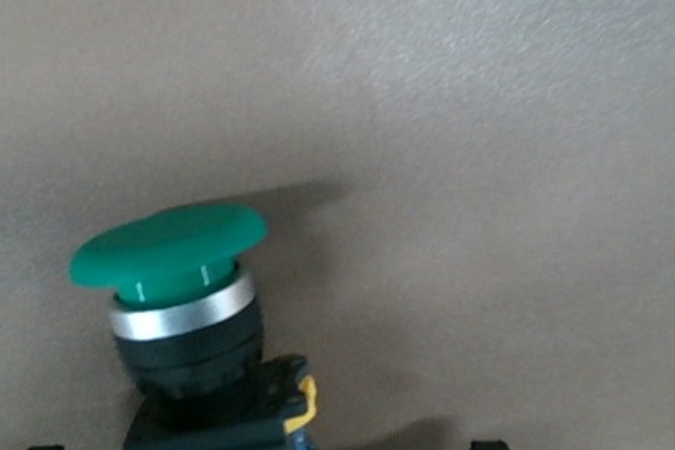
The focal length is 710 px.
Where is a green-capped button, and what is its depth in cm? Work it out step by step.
Location: (171, 257)
Opposite edges: (75, 281), (265, 234)
Apparent size = √((265 − 75)² + (281 − 234)²) = 196 px
Physical size ≈ 3.9 cm
Depth = focal length × physical size ÷ apparent size = 710 × 3.9 ÷ 196 = 14.1 cm
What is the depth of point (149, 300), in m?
0.14
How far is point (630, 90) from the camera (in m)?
0.15
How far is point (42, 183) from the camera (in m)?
0.16
